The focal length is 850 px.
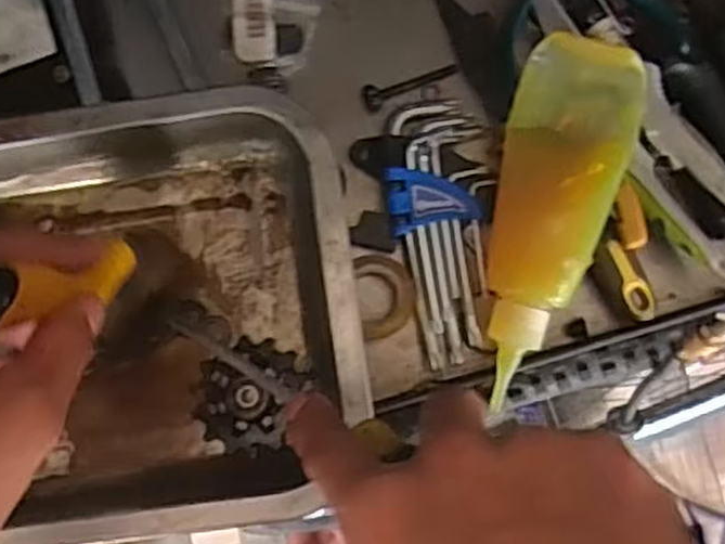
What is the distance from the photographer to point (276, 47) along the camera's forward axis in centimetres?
42.6

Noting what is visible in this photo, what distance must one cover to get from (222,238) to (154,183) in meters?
0.043

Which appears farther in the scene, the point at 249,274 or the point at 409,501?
the point at 249,274

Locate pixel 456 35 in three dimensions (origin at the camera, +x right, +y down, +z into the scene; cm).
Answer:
(4.9, -12.4, 44.8)

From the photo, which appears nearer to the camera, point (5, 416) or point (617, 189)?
point (5, 416)

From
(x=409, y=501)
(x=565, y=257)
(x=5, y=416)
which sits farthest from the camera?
(x=565, y=257)

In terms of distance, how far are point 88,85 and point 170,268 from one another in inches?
3.94

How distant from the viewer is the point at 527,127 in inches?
16.45

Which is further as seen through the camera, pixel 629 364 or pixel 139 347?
pixel 629 364

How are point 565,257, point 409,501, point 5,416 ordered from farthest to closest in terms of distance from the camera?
1. point 565,257
2. point 5,416
3. point 409,501

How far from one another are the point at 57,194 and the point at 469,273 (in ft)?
0.672

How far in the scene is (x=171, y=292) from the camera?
0.407 m

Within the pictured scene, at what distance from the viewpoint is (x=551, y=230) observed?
1.339ft

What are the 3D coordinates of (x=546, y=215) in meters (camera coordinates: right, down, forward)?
(0.088, -0.027, 0.411)

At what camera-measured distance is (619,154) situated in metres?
0.410

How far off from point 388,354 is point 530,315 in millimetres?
78

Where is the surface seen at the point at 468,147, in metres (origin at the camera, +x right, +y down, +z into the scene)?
(0.056, -0.065, 0.450)

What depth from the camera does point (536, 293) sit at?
0.406 metres

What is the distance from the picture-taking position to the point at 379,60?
442mm

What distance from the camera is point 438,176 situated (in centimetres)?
42.1

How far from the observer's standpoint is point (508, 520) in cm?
21.2

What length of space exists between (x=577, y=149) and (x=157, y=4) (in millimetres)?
220

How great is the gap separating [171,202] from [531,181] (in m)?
0.174
